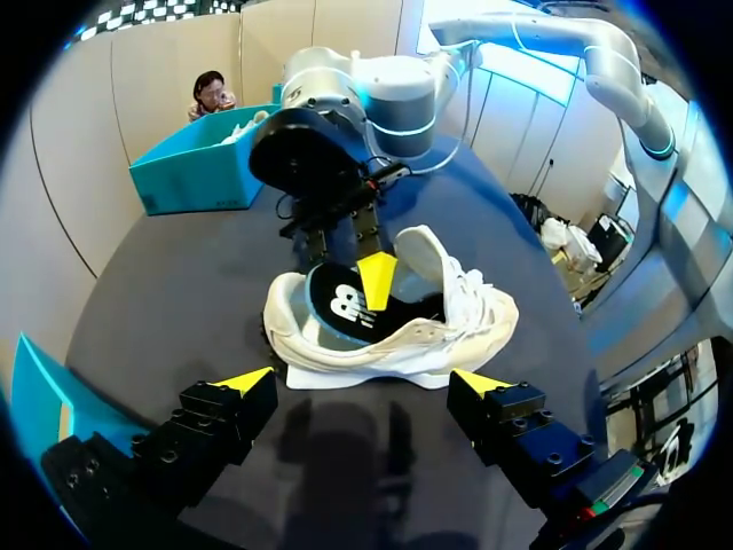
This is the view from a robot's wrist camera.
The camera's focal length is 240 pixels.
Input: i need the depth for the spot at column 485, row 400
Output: Approx. 70 mm.
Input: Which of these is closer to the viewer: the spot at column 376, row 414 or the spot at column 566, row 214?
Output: The spot at column 376, row 414.
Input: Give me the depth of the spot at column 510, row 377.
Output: Approx. 256 mm.
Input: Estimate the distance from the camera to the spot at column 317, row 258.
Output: Approx. 209 mm.
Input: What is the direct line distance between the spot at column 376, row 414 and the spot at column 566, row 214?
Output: Approx. 2952 mm.
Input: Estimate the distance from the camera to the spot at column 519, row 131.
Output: Approx. 1525 mm.
